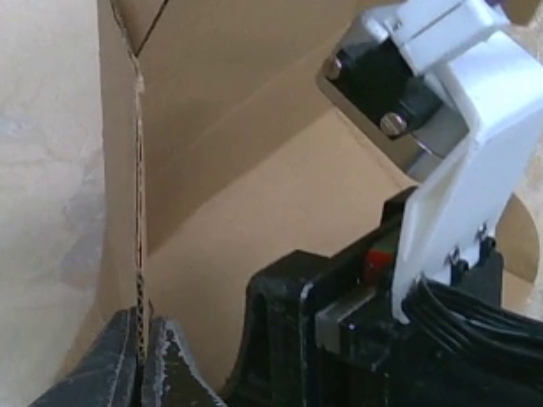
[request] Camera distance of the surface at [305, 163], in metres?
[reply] Somewhere near 0.352 metres.
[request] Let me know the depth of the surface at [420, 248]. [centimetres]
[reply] It's about 17.1 centimetres away.
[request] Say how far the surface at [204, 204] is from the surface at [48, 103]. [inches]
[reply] Best guess: 3.5 inches.
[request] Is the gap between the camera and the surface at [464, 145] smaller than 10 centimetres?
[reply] no
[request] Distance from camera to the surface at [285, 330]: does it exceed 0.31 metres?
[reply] no
